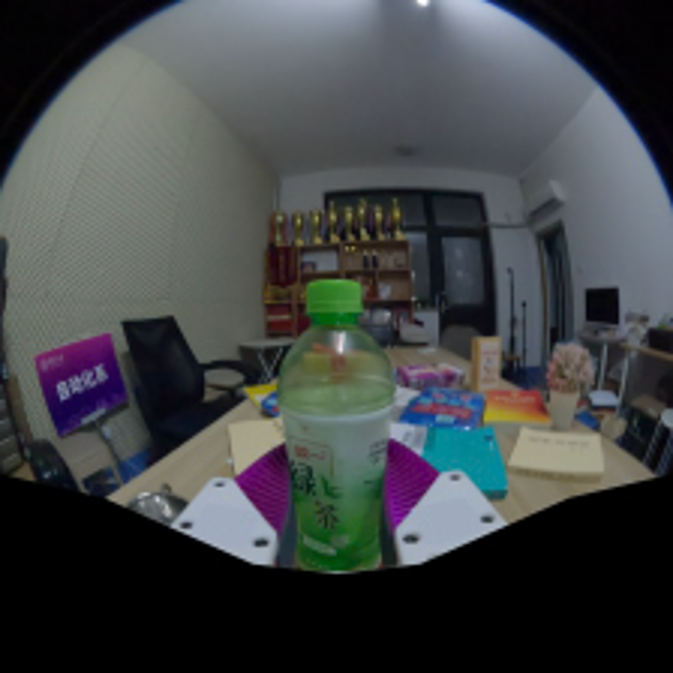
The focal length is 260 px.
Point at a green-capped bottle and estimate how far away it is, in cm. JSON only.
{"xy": [334, 422], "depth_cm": 9.3}
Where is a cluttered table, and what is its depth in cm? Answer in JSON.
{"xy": [211, 452], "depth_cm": 39.3}
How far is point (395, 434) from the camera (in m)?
0.43
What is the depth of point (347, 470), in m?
0.10
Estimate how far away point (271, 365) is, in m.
2.62
